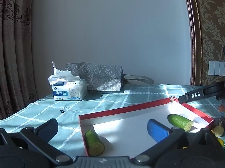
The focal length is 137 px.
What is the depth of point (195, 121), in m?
0.307
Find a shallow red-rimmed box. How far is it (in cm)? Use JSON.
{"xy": [125, 110], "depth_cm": 38.6}
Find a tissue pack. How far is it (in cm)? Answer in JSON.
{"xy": [69, 92], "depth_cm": 54.7}
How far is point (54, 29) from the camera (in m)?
0.989
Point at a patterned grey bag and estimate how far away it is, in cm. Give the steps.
Position in the image: (96, 78)
Edges: (93, 91), (95, 64)
Size in the image = √((95 − 93)² + (91 − 64)²) = 27 px
True size ≈ 13.0 cm
Depth = focal length × true size / size in the image = 137 × 13.0 / 27 = 66.0 cm
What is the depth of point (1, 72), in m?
0.748
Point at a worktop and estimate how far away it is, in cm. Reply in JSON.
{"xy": [49, 111], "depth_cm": 45.8}
